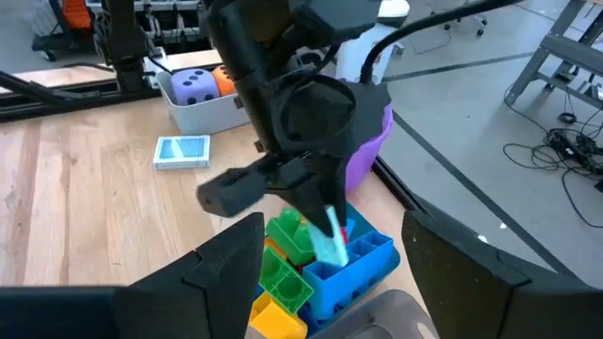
Taking depth into account, the spot at (157,161) and the spot at (306,100) are 384 millimetres apart.
Taking depth into account, the spot at (371,145) and the spot at (409,247) are 333 millimetres apart.
Taking depth into account, the spot at (275,259) and the spot at (531,239) are 1830 millimetres apart.
